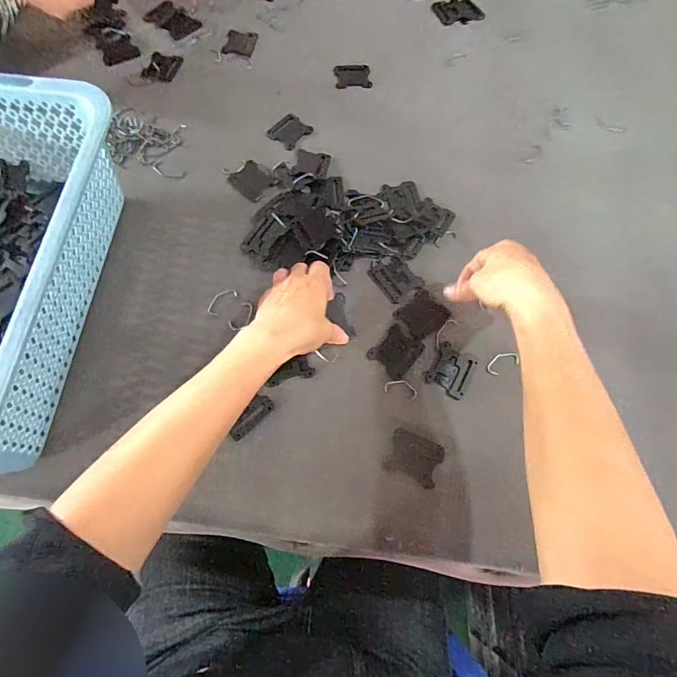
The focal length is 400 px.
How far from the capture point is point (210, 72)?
56.4cm

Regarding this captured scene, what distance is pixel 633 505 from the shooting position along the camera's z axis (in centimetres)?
23.8

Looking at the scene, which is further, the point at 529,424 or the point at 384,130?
the point at 384,130

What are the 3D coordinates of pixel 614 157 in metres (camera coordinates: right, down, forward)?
(0.356, -0.234, 0.527)

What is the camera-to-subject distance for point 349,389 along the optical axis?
1.316 ft

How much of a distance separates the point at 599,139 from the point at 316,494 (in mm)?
576

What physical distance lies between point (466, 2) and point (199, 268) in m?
0.626

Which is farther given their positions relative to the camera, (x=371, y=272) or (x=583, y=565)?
(x=371, y=272)

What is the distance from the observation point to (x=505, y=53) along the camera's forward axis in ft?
2.006

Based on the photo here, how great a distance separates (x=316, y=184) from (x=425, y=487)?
0.368 metres

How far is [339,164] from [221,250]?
193 millimetres

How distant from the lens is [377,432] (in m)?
0.389

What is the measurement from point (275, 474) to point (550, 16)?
2.663 ft

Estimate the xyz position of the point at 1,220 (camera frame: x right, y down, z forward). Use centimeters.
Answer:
(-37.0, -12.9, 42.6)

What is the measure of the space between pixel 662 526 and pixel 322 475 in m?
0.245

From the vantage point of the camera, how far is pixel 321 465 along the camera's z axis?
0.375 metres

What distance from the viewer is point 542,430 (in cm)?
28.5

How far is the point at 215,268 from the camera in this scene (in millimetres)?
445

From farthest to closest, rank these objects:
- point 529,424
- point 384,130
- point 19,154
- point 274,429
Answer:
point 384,130 > point 19,154 > point 274,429 > point 529,424

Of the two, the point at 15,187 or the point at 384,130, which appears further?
the point at 384,130

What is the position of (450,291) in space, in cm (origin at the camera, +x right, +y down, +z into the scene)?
(11.6, -4.9, 41.6)

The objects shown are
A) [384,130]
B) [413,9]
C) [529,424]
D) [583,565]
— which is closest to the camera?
[583,565]

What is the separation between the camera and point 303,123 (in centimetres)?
54.0
